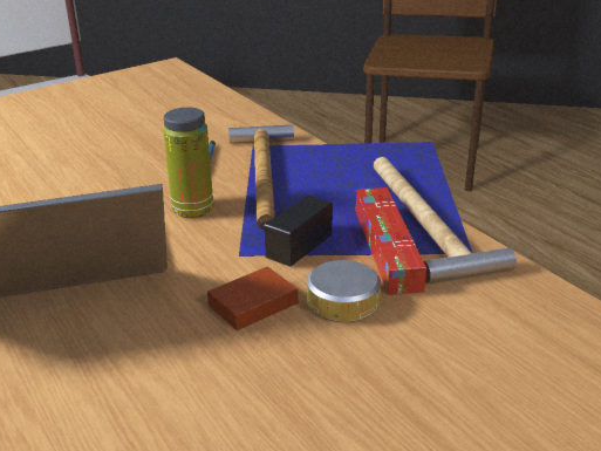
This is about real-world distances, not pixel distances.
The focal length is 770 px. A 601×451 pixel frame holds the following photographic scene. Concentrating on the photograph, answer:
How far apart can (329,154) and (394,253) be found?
37.4 cm

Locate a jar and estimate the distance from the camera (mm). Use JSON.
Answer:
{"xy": [188, 162], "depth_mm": 1050}

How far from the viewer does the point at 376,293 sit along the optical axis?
885 mm

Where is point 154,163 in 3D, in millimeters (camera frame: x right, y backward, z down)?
(-242, -1264, -103)

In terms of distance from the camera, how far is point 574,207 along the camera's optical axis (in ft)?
9.280

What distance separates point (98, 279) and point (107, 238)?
102 millimetres

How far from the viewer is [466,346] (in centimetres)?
84.8

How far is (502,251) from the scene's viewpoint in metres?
0.962

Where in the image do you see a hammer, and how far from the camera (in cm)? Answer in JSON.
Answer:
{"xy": [263, 163], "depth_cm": 119.4}

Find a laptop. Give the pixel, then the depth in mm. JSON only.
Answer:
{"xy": [28, 245], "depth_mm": 848}

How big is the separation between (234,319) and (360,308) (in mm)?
141

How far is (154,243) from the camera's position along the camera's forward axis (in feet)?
2.989

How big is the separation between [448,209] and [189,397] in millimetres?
502

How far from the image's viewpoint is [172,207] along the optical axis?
110.4 cm

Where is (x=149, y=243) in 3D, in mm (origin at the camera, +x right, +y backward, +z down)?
(-180, -908, 21)

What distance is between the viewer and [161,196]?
82.7 centimetres

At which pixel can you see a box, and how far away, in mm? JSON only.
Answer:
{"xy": [390, 241], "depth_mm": 967}

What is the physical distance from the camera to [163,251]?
93.4cm
